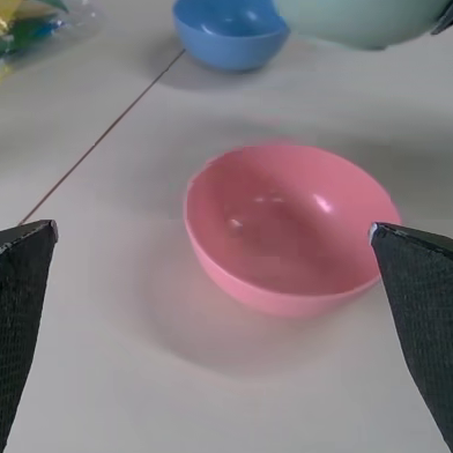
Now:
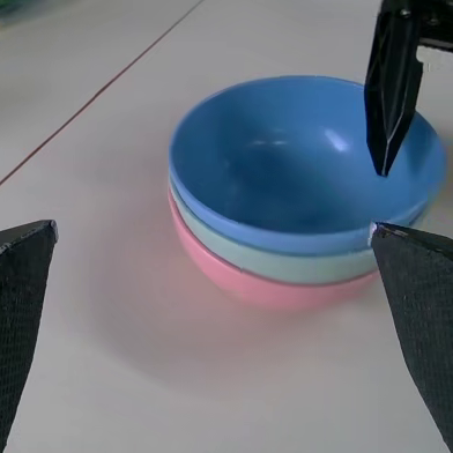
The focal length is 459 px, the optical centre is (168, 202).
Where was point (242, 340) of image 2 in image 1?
[256, 351]
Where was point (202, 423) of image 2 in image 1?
[225, 428]
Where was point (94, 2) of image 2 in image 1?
[98, 41]
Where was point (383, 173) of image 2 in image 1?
moved
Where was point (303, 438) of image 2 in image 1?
[317, 438]
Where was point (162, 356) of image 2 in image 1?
[185, 370]
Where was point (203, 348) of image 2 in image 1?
[222, 360]
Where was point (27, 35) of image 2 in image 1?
[38, 76]
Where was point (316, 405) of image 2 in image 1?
[327, 407]
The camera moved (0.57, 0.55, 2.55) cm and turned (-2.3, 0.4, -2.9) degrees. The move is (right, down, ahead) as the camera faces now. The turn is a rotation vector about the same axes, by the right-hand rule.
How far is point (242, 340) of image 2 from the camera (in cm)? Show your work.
Same point in image 1: (256, 351)
Lens distortion: small
With the camera's turn undone = (256, 351) rotated by (2.3, -0.4, 2.9) degrees = (245, 335)
Shift in y = 335 − 340 = -5 px, too small to triangulate
Depth ≈ 22.3 cm
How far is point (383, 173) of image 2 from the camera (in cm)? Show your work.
Same point in image 1: it moved, so can't triangulate
Depth ≈ 21.2 cm
